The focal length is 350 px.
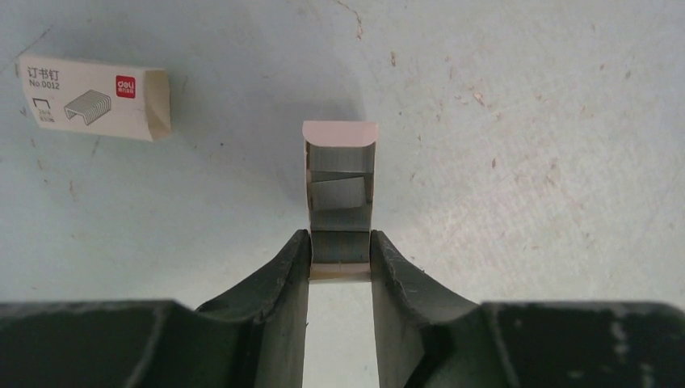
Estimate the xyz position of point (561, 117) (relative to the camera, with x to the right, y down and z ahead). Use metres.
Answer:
(0.091, -0.032, 0.144)

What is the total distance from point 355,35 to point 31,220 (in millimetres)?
200

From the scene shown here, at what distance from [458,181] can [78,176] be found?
19.0cm

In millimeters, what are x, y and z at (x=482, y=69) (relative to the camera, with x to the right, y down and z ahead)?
(57, -52, 141)

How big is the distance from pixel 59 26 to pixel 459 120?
0.18 m

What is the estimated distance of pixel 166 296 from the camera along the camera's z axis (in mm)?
196

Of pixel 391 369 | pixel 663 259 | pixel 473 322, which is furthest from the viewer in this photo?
pixel 663 259

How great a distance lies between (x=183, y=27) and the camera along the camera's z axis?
0.15 meters

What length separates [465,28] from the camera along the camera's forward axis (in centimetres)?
13.7

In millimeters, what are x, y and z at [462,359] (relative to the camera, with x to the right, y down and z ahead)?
(14, 19, 41)

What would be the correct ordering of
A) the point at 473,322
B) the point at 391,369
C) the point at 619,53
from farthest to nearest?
the point at 619,53 → the point at 391,369 → the point at 473,322

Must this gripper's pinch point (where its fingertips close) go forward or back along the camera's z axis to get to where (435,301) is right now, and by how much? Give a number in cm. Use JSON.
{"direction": "back", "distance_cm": 7.5}

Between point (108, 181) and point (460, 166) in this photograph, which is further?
point (108, 181)

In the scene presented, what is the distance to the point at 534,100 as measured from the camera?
0.469ft

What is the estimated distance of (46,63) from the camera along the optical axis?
141mm

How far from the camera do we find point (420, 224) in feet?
0.54

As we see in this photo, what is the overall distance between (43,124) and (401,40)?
0.525 ft

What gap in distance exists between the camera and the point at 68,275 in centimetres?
19.9

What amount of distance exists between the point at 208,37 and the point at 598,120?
6.62 inches

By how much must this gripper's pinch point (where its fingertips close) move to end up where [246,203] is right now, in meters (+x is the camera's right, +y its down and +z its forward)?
(-0.047, -0.014, 0.022)

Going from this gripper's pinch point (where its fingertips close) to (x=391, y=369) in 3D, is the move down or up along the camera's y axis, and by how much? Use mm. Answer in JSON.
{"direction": "down", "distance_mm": 21}

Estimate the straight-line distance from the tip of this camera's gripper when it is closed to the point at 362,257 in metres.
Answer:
0.01

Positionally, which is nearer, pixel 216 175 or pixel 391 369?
pixel 391 369

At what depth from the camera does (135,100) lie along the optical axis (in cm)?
14.2

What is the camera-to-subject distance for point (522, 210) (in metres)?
0.16

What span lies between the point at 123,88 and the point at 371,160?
0.349 feet
